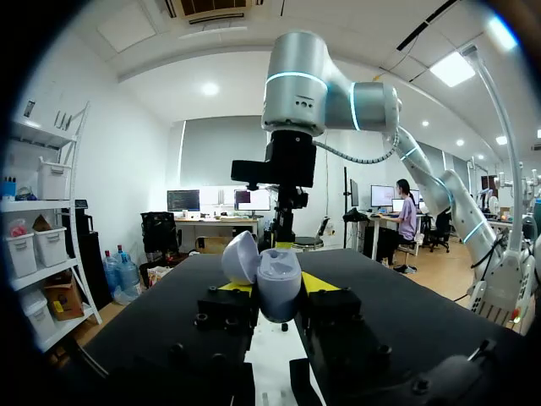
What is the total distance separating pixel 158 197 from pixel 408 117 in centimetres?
458.9

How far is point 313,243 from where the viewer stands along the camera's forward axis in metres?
1.670

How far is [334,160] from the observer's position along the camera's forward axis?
3.000m

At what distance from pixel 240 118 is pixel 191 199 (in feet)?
5.317

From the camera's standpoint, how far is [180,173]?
2.739m

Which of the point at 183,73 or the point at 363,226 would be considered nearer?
the point at 183,73

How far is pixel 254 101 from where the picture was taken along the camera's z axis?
2.384 meters

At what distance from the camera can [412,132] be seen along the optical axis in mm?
2794

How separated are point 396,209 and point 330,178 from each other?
126.9cm

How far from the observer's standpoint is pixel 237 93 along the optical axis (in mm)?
2107

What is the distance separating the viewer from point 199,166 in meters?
2.776

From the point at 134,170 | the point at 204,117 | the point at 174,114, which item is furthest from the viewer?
the point at 204,117

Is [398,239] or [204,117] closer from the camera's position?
[398,239]

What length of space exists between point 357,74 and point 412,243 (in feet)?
7.107

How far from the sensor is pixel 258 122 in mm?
2871

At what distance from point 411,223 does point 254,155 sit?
2556mm

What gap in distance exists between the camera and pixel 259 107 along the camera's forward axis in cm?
258.6

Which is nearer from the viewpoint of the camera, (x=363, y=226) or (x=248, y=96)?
(x=248, y=96)

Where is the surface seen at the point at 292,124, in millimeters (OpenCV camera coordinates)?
(17, -107, 215)

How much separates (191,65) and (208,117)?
1.438 metres

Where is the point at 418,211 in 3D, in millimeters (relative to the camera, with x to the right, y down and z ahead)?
(2331, 76, 2292)

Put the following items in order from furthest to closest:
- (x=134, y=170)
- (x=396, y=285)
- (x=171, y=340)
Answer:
(x=134, y=170)
(x=396, y=285)
(x=171, y=340)

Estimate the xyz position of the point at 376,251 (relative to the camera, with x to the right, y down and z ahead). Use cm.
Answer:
(138.3, 63.9, 219.3)
